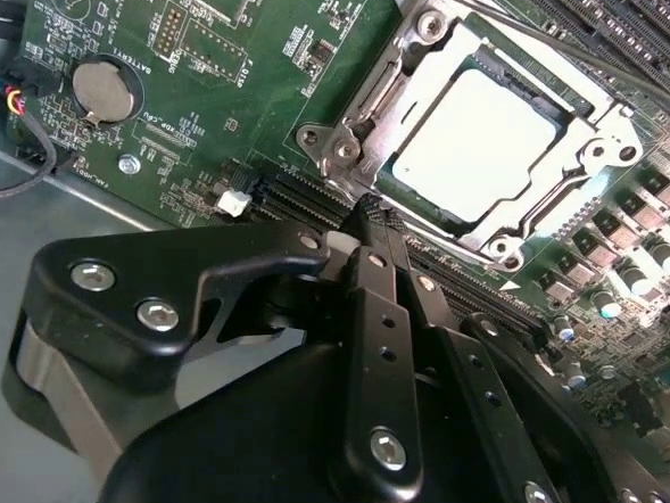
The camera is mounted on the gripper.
**What is the Euclidean distance between the spot at (564,174) and the coin battery seen at (99,88)? (Unit: centimeters) Just the number.**
16.0

**Relative to the camera, is the spot at (11,249) farther off than the spot at (106,233)? Answer yes or no.**
no

**Can you tell how far the green circuit board seen at (208,85) is from the camera? (Unit: centimeters) Just the number.**
15.2

